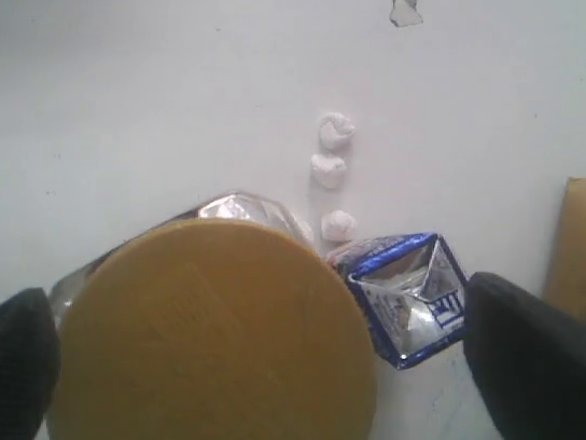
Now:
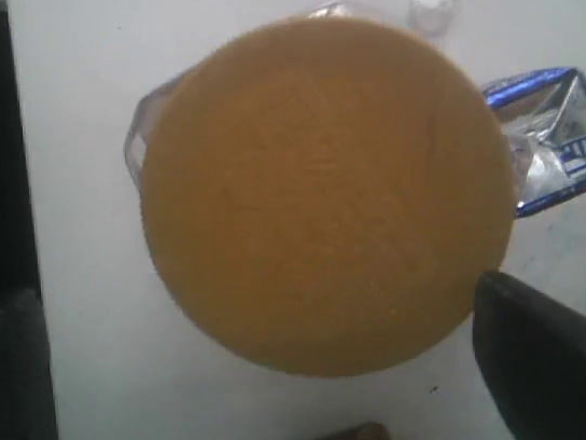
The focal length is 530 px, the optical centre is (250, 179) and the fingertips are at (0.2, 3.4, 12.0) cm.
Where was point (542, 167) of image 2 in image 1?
[419, 321]
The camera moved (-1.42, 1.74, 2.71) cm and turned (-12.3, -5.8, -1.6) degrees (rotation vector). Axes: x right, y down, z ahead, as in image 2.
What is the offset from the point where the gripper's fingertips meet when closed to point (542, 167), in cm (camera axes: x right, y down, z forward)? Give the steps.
Match in image 1: (419, 321)
Lens distortion: small
With the camera's turn undone = (419, 321) rotated by (12.3, 5.8, 1.6) degrees = (471, 212)
Disparity in x = 471 − 542 = -71 px
Pixels from centre = 471 − 250 = 221 px
Depth = (focal length × move right − pixels from centre × move ahead) ÷ disparity = (530 × (-1.42) − 221 × 2.71) ÷ (-71) = (-752.6 − 598.91) ÷ (-71) = -1351.51 ÷ (-71) = 19.0 cm
Right of the camera = (x − centre x) × depth ÷ focal length = (542 − 250) × 19.0 ÷ 530 = 10.5 cm
Down from the camera = (y − centre y) × depth ÷ focal length = (167 − 179) × 19.0 ÷ 530 = -0.4 cm
From the fingertips = (right, down, depth) − fingertips = (10.5, -0.4, 19.0) − (0.2, 3.4, 12.0) = (10.3, -3.8, 7.0) cm
If I closed now, would that point be between the fingertips? no
